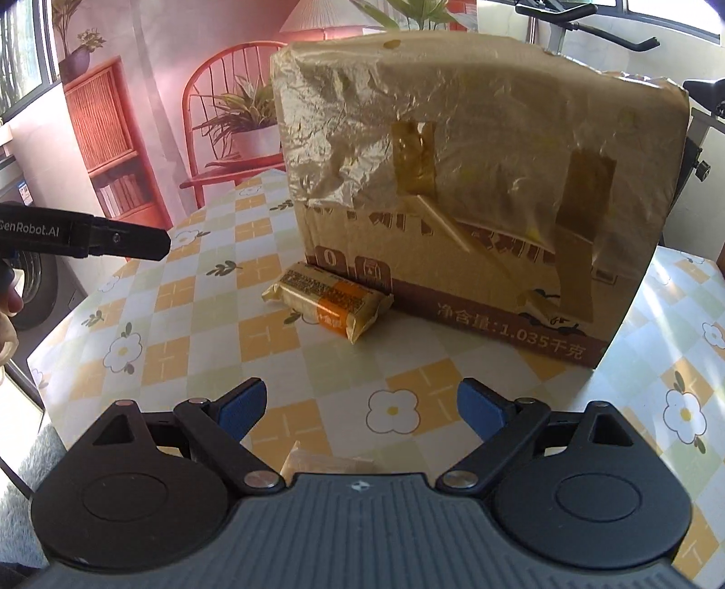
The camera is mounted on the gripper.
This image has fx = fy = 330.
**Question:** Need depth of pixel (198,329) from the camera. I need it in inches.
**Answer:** 12.5 inches.

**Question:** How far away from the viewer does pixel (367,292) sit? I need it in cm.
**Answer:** 28.8 centimetres.

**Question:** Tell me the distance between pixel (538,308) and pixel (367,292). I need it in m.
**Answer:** 0.141 metres.

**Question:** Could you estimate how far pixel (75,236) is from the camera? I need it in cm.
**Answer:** 11.0 centimetres.

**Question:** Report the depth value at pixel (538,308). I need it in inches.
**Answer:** 8.8 inches.

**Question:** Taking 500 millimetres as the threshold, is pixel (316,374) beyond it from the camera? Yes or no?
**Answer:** No.

